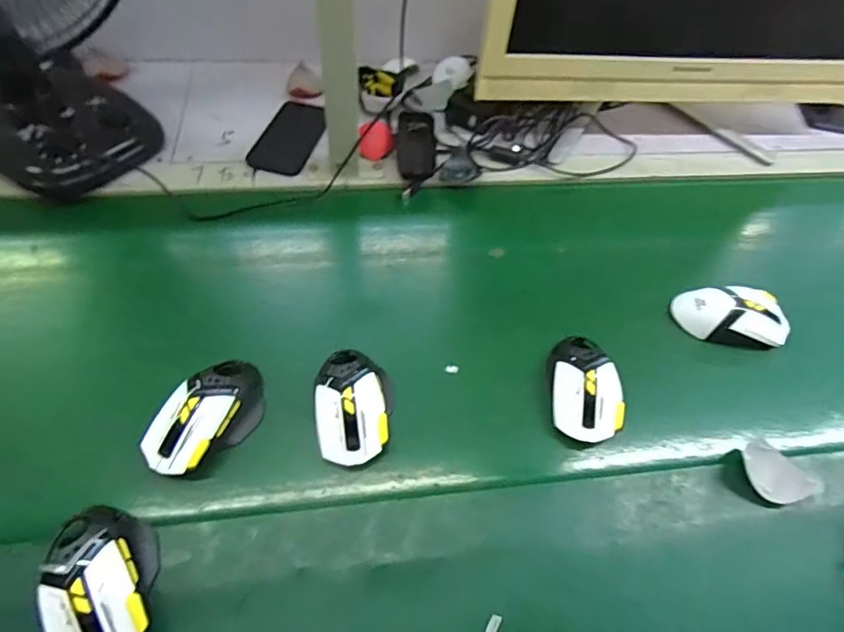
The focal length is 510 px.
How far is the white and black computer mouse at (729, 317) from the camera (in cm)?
58.3
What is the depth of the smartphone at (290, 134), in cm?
69.9
